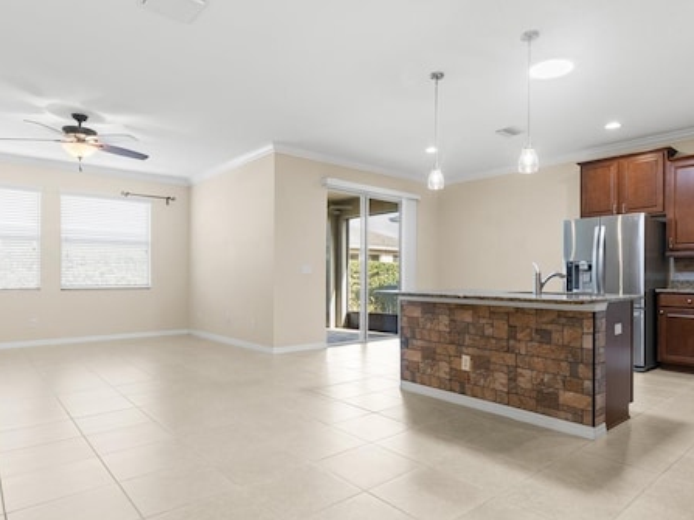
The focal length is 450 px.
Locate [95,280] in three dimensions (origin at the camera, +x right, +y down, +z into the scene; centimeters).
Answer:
(-403, 34, 738)

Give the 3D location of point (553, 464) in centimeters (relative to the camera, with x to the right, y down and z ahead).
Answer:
(118, 117, 249)

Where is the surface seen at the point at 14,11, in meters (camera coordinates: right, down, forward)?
(-2.11, -1.57, 3.02)

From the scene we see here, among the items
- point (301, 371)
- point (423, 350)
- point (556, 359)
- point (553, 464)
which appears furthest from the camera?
point (301, 371)

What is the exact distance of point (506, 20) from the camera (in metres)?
3.02

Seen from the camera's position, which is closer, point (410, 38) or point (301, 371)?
point (410, 38)

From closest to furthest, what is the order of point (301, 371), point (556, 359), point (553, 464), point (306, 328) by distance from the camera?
point (553, 464) < point (556, 359) < point (301, 371) < point (306, 328)

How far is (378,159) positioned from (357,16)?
12.5 feet

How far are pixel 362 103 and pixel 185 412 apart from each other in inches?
129

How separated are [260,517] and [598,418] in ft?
7.48

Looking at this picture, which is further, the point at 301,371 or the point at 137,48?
the point at 301,371

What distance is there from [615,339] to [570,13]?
2.21 m

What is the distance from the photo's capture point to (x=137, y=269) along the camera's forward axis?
782 cm

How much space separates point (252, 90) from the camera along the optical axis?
4.32 meters

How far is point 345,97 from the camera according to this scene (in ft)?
14.6

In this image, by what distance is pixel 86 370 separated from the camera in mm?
5121

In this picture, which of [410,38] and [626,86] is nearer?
[410,38]

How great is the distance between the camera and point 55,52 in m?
3.55

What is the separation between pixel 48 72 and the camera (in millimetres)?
3884

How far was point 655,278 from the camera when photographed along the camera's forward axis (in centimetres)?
509

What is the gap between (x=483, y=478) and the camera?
2.31m

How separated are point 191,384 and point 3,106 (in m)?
3.34

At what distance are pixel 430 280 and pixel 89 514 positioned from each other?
6763 mm
